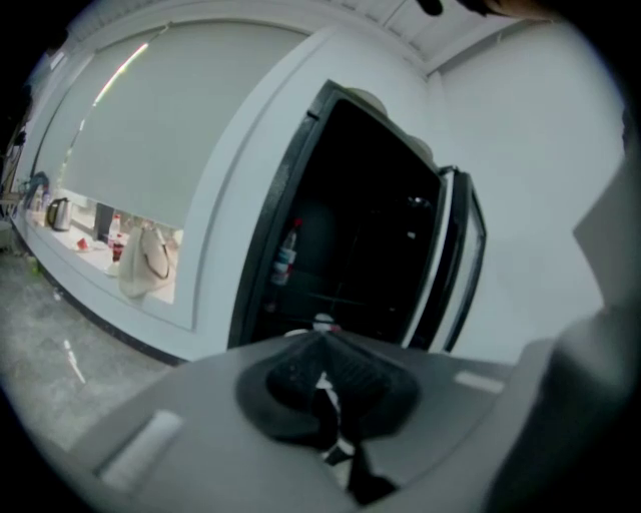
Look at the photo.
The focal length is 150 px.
[request] Work out how far point (x=263, y=149) is from the camera's viewpoint. Answer in m.
[reply] 0.489 m.
[request] How far is point (x=304, y=165) from where the picture was taken? Answer in m.
[reply] 0.186 m.
[request] how far is it point (x=415, y=331) to point (x=245, y=230)
Answer in m.
[reply] 0.597 m.
[request] depth check: point (x=252, y=134) beyond point (x=243, y=282)? True or false?
[reply] True.
